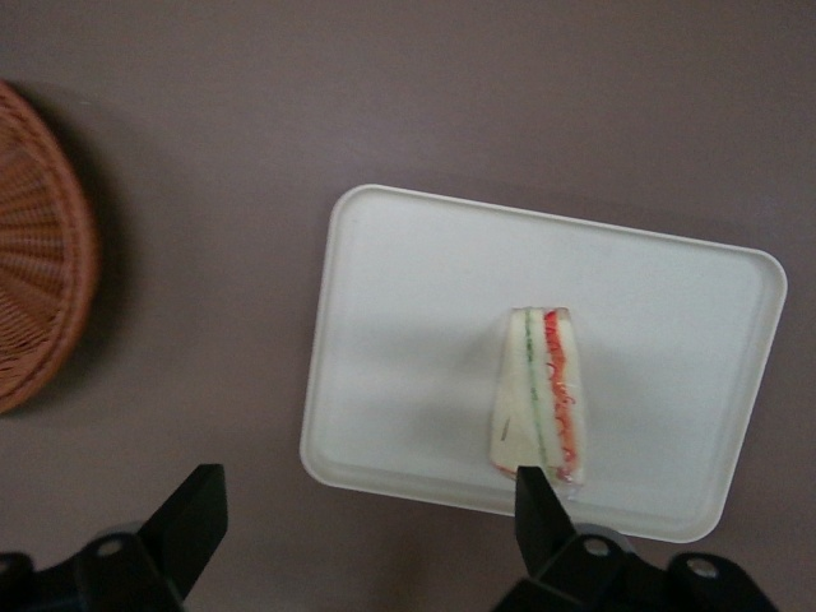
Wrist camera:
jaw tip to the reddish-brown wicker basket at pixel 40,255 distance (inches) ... 15.7
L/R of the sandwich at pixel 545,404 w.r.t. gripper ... right
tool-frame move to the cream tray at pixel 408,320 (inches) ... right: 0.4; up: 0.1; forward: 10.3
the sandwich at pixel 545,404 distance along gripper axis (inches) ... 9.9
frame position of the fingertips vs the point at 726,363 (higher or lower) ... lower
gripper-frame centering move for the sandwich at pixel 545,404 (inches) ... right: 5.0; down: 2.7
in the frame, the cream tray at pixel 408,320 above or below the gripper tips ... above
